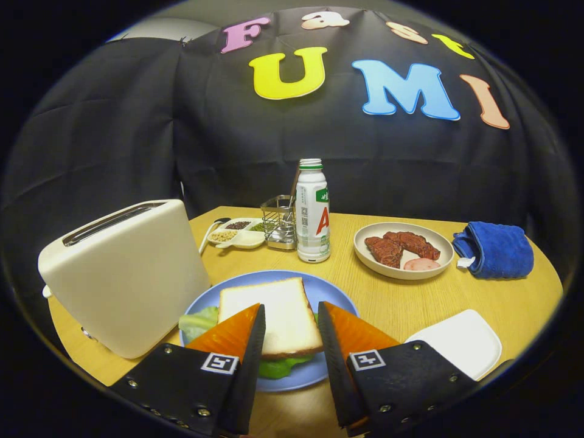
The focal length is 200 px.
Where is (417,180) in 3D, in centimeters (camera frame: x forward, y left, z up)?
(51.2, -39.2, 14.1)

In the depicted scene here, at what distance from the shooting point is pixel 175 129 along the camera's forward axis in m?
0.70

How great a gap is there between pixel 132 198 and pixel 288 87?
2.549ft

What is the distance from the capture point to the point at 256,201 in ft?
2.35

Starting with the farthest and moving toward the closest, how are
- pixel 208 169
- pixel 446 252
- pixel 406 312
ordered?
pixel 208 169
pixel 446 252
pixel 406 312

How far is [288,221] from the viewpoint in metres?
0.39

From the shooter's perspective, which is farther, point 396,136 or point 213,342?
point 396,136

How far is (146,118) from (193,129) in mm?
255

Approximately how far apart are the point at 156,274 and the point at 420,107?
77.4 centimetres

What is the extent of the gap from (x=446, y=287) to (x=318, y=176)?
314 mm

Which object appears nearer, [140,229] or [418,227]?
[140,229]

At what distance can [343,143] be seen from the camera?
21.69 inches

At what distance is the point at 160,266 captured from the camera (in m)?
0.18

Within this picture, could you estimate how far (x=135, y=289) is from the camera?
0.14 m

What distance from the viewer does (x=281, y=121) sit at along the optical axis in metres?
0.58

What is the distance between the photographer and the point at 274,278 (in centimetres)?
26.3

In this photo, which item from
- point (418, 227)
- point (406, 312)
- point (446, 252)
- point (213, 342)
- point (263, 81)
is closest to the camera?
point (213, 342)

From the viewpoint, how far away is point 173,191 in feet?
2.59

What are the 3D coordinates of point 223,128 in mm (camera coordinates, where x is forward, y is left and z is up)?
(639, 260, 397)

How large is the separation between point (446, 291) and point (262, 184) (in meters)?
0.65

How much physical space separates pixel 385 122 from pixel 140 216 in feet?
2.12

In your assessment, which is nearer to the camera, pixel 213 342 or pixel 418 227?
pixel 213 342

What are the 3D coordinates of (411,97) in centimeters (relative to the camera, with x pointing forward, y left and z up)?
(41.0, -38.3, 44.9)
